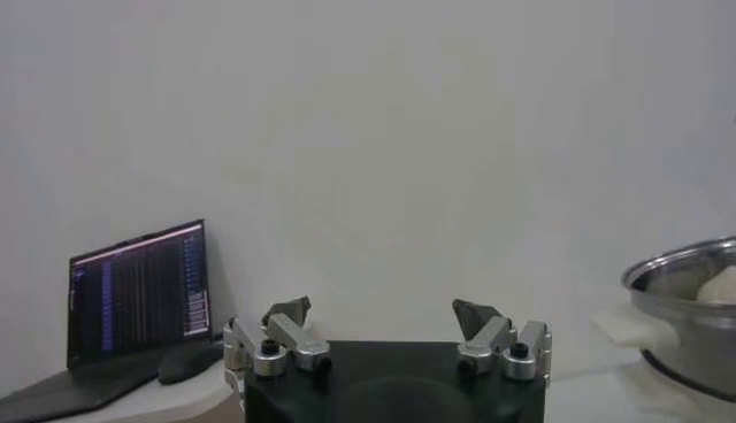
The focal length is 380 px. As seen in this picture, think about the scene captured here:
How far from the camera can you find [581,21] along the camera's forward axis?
2.085 ft

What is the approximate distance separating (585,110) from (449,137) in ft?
0.760

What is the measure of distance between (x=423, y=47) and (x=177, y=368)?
66.2 cm

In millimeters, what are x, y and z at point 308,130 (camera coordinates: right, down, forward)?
(-121, -164, 748)

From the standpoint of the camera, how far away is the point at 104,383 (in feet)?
1.927

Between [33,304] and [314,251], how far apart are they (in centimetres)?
73.3

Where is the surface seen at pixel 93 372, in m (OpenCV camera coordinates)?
(-0.500, 0.289, 0.678)

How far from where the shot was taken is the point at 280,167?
76.3 cm

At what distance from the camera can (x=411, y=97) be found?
27.64 inches

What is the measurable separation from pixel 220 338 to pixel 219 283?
113 millimetres

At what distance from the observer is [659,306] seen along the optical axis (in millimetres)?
314

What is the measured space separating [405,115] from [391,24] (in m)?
0.172

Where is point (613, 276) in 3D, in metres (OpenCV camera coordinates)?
(0.412, 0.106, 0.634)

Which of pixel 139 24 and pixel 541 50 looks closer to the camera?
pixel 541 50

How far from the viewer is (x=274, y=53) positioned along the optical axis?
75.7 centimetres

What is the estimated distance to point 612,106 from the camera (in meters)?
0.628

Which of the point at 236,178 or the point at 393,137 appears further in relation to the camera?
the point at 236,178

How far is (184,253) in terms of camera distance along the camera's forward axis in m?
0.780

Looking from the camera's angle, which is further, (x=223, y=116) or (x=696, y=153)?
(x=223, y=116)

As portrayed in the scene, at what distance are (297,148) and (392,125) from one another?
0.196m

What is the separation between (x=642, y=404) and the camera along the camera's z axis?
329 millimetres
